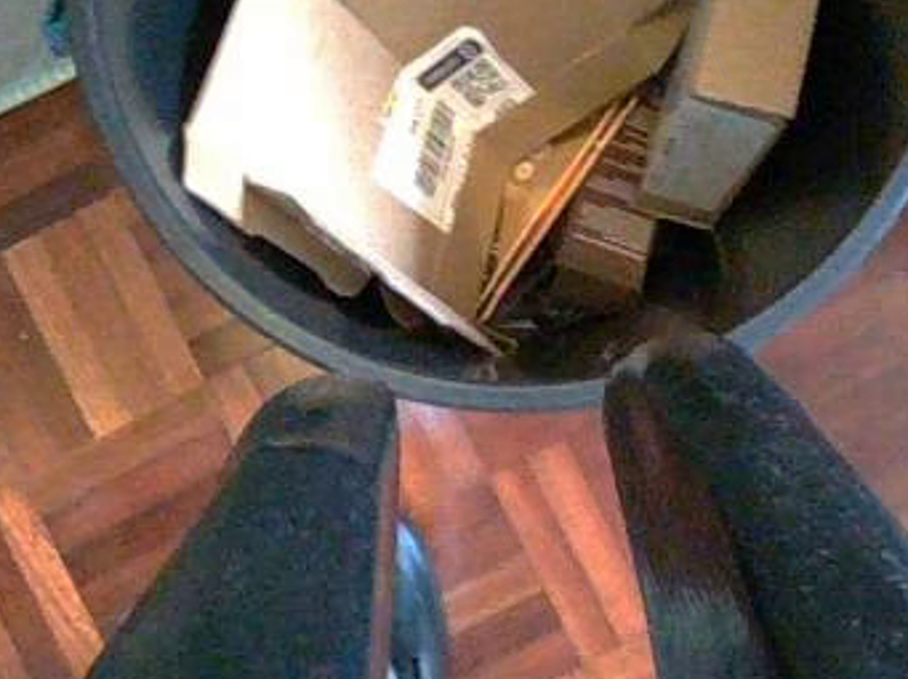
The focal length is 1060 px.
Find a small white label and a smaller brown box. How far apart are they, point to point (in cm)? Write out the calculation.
Small white label: pixel (459, 89), depth: about 48.2 cm
Smaller brown box: pixel (730, 102), depth: about 39.3 cm
Difference across the image: about 10.7 cm
Depth difference = 48.2 - 39.3 = 8.9 cm
Total distance = sqrt(difference across the image^2 + depth difference^2) = sqrt(10.7^2 + 8.9^2) = 13.9 cm
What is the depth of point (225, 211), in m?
0.373
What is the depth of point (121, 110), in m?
0.342
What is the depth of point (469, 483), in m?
0.635
